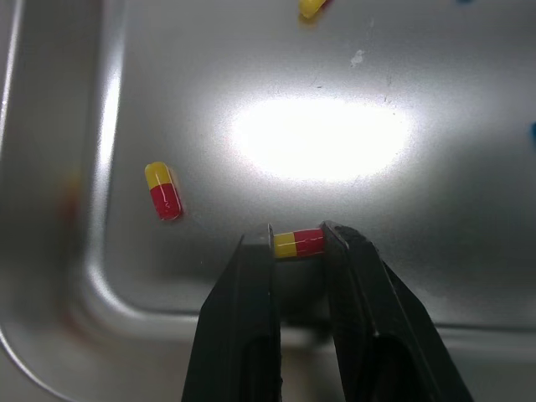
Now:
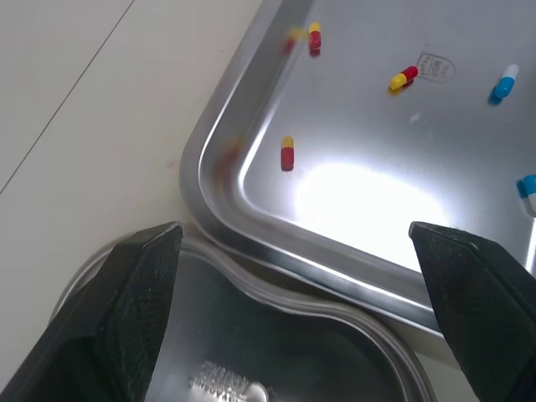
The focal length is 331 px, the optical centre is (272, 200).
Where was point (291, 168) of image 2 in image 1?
[177, 215]
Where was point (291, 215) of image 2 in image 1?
hidden
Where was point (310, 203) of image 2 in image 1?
hidden
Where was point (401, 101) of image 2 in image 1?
[327, 31]
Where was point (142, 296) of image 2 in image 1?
on the gripper
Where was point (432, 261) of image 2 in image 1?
on the gripper
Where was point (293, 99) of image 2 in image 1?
[141, 78]
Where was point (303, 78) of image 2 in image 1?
[146, 32]
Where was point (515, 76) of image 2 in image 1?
out of view
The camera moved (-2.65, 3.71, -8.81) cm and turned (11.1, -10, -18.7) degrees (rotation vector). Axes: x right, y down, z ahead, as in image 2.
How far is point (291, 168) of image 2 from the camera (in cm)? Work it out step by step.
Match in image 1: (177, 215)
Lens distortion: small
Corrected for the turn = (177, 215) rotated by (-11.1, 10, 18.7) degrees = (225, 256)
Shift in y = 256 − 168 = 88 px
Pixels from centre = 256 − 200 = 56 px
Depth = (focal length × move down − pixels from centre × move ahead) / shift = (331 × 3.71 − 56 × (-8.81)) / 88 = (1228.01 − (-493.36)) / 88 = 1721.37 / 88 = 19.6 cm
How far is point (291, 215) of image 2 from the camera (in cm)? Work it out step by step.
Match in image 1: hidden, so can't triangulate
Estimated depth ≈ 18.8 cm
